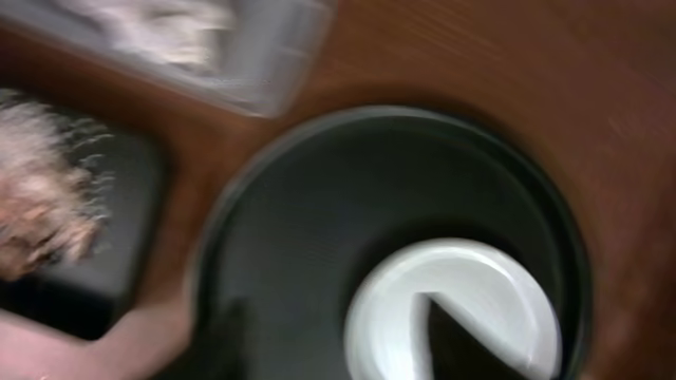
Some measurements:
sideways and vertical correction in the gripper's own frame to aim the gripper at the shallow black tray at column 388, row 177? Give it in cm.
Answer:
4.5 to the right; 5.7 down
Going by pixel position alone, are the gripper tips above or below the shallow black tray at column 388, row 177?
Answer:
below
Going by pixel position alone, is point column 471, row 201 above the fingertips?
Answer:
yes
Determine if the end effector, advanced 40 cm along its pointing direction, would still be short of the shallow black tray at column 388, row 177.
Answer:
no
